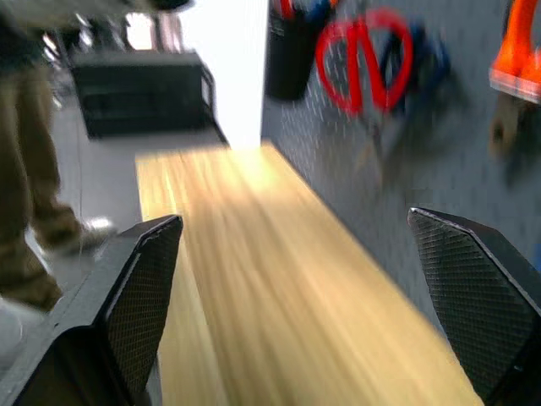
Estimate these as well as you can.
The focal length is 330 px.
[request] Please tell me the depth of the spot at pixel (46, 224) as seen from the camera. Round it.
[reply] around 41 inches
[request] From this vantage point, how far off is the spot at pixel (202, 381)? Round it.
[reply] around 12 inches
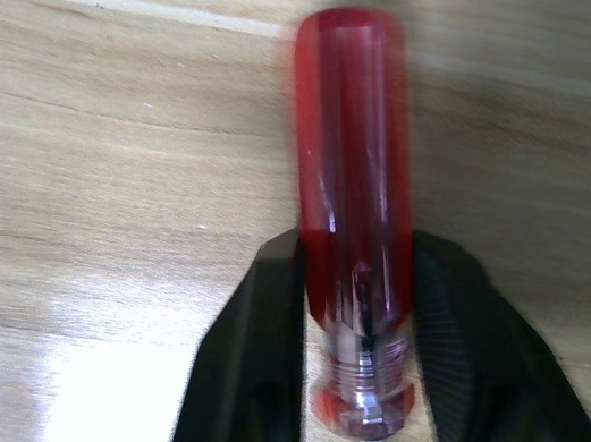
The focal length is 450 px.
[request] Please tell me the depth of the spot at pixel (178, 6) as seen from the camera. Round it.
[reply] around 4 inches
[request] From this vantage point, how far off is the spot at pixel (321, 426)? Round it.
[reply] around 4 inches
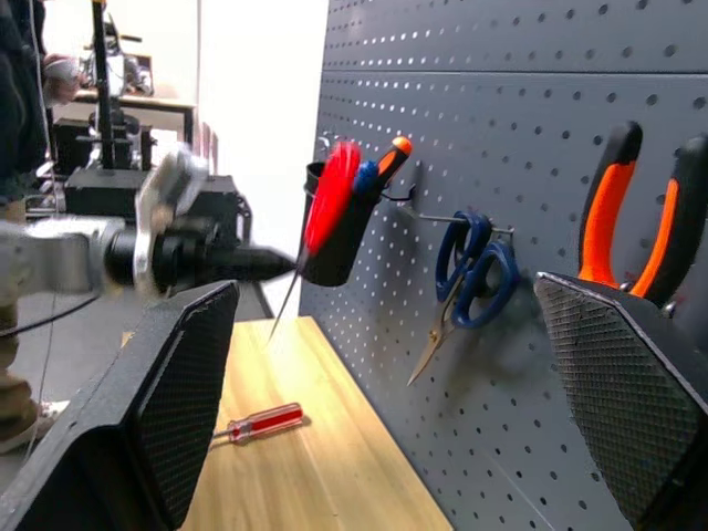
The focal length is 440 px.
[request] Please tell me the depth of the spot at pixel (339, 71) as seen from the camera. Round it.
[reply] around 24 inches
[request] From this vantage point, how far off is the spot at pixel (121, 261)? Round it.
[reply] around 14 inches
